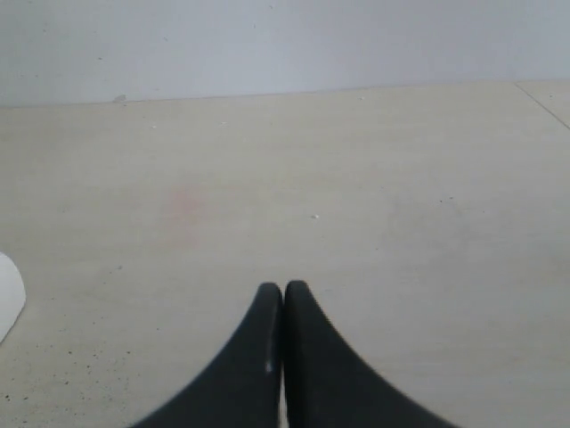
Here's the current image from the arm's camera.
Q: Which of these is closer to the viewer: the spot at 368,211 or the spot at 259,150?
Options: the spot at 259,150 | the spot at 368,211
A: the spot at 368,211
Q: ok so the spot at 438,413 and the spot at 256,66, which one is further away from the camera in this shot
Options: the spot at 438,413 | the spot at 256,66
A: the spot at 256,66
Q: Estimate how far the spot at 368,211 lies from the spot at 256,66 in the physical scene.
Options: 33 cm | 49 cm | 103 cm | 71 cm
A: 33 cm
Q: Give an estimate of the distance between the spot at 438,413 and the spot at 20,334.
Options: 32 cm | 53 cm | 11 cm | 19 cm
A: 32 cm
Q: Is it the spot at 173,78 or the spot at 20,334 that's closer to the camera?
Options: the spot at 20,334 | the spot at 173,78
A: the spot at 20,334
